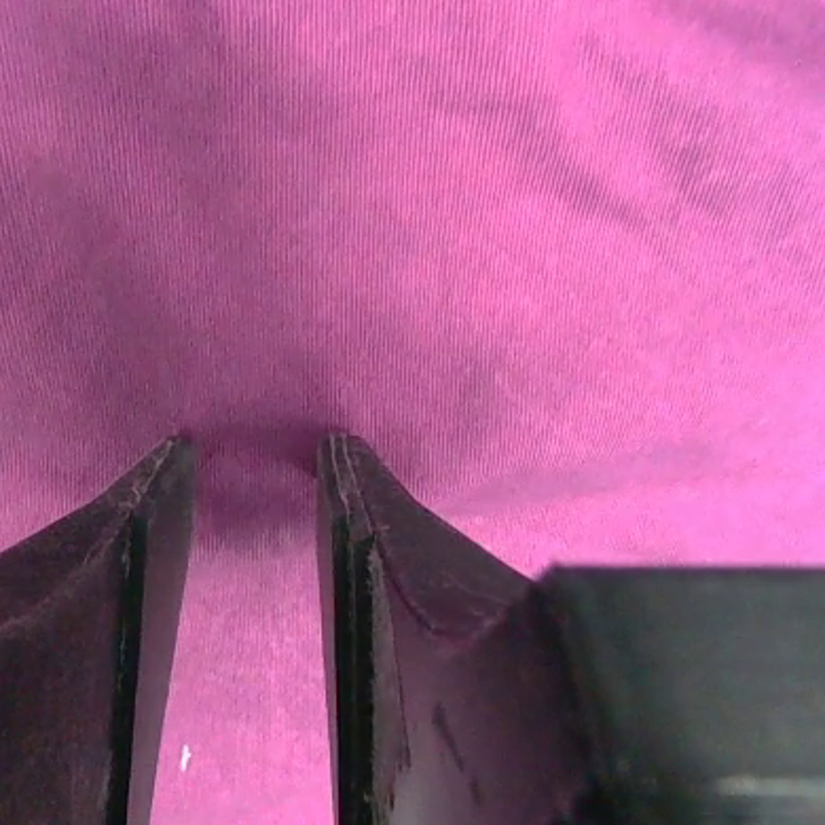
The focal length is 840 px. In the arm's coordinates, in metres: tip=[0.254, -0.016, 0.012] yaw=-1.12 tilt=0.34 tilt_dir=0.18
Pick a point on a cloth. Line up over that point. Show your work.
Cloth: pixel (538, 166)
Spot straight below the gripper: (252, 446)
Offset right in the image ≈ 0.044 m
Offset up in the image ≈ 0.051 m
Image right, in the arm's axes = (cos(yaw), sin(yaw)) = (cos(-1.12), sin(-1.12)) = (0.436, -0.900)
Image up, in the arm's axes = (-sin(yaw), cos(yaw)) = (0.900, 0.436)
Move = offset right × image right + offset up × image up = 0.044 × (0.436, -0.900) + 0.051 × (0.900, 0.436) = (0.065, -0.017) m
New position = tip + move = (0.254, -0.016) + (0.065, -0.017) = (0.319, -0.033) m
Length of the move = √(0.065² + (-0.017)²) = 0.067 m
Lined up already (within 0.02 m)? 0.067 ≥ 0.02, so no
